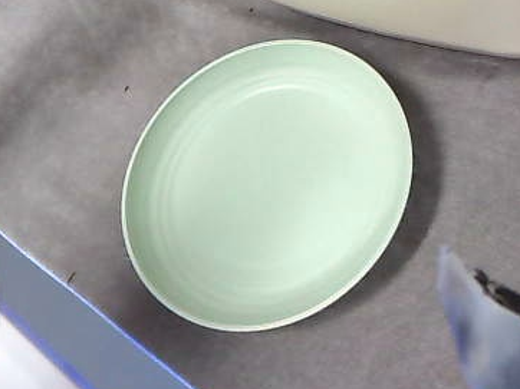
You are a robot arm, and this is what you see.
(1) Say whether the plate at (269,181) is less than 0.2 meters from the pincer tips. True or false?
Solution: false
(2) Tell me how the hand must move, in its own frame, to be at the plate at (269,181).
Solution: right by 0.030 meters, down by 0.100 meters, forward by 0.276 meters
